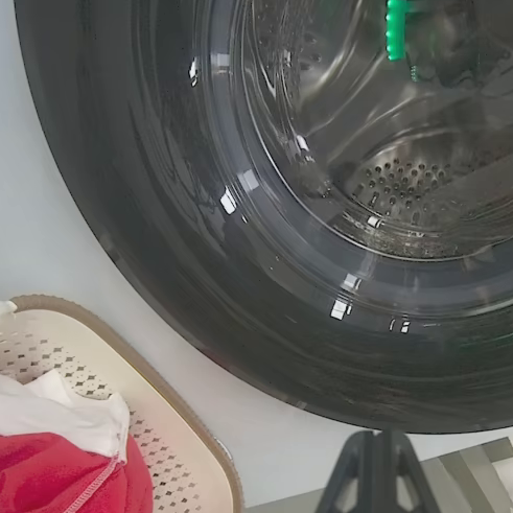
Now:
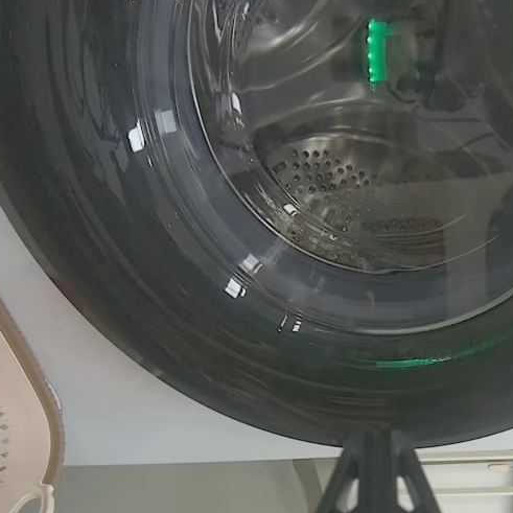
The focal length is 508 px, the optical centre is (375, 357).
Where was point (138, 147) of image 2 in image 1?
[231, 209]
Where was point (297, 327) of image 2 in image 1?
[405, 328]
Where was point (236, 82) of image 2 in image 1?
[299, 127]
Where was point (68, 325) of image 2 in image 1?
[220, 384]
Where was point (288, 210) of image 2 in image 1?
[372, 223]
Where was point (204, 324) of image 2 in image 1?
[330, 349]
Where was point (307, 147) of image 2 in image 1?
[378, 163]
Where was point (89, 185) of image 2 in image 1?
[204, 258]
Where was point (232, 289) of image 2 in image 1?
[338, 310]
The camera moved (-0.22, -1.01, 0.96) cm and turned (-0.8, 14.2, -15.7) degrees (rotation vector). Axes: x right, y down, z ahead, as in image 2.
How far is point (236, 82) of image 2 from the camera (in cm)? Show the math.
Match in image 1: (299, 127)
Lens distortion: small
With the camera's turn undone = (299, 127) rotated by (0.8, -14.2, 15.7) degrees = (236, 75)
Parallax in y = 75 - 82 = -7 px, too small to triangulate
Depth by eye ~ 33.5 cm
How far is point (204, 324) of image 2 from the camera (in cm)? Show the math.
Match in image 1: (330, 349)
Lens distortion: small
With the camera's turn undone = (330, 349) rotated by (0.8, -14.2, 15.7) degrees = (204, 311)
Parallax in y = 311 - 324 = -13 px
Pixels from centre = 311 - 357 = -46 px
Depth = (focal length * move down - pixels from centre * move ahead) / parallax = (508 * (-1.01) - (-46) * 0.96) / (-13) = (-513.08 - (-44.16)) / (-13) = -468.92 / (-13) = 36.1 cm
